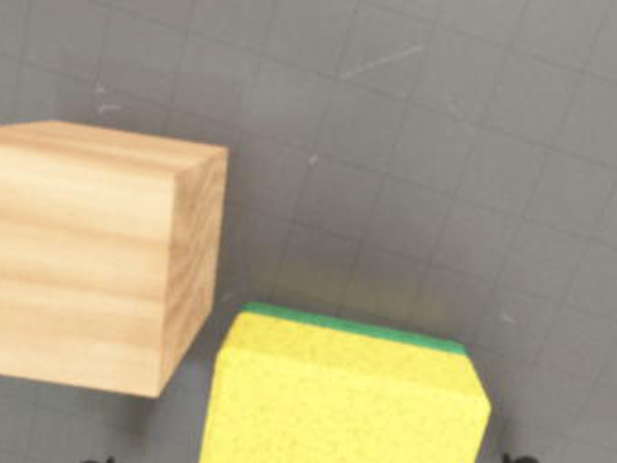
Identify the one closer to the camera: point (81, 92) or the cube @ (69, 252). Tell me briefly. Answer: The cube @ (69, 252), it seems.
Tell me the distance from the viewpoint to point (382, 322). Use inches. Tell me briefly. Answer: 5.2 inches or so.
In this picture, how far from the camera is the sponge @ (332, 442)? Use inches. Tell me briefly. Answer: Somewhere near 4.3 inches.
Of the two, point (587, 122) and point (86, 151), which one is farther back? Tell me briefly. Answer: I think point (587, 122).
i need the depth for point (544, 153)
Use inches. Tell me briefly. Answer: I'd say 4.7 inches.
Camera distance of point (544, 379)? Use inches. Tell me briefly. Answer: About 5.3 inches from the camera.
